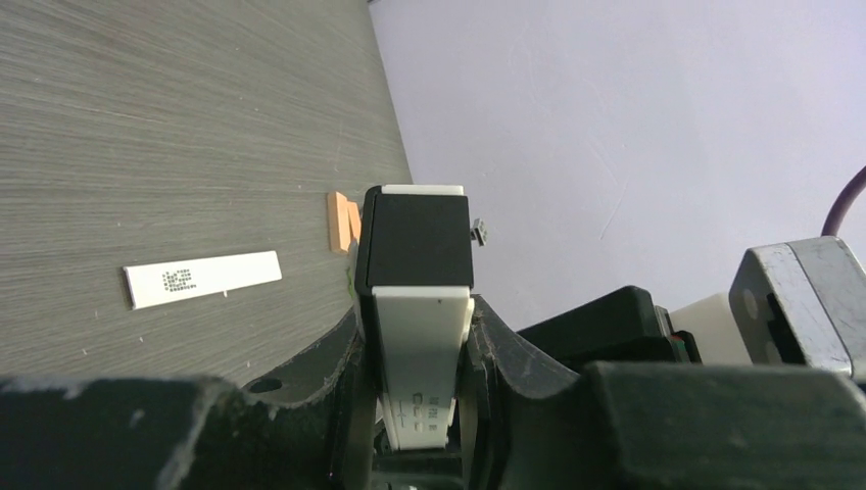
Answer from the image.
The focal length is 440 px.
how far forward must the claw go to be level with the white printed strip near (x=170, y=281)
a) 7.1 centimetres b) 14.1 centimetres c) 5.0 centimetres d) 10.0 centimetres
d

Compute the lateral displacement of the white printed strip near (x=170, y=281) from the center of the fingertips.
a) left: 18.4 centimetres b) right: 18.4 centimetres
a

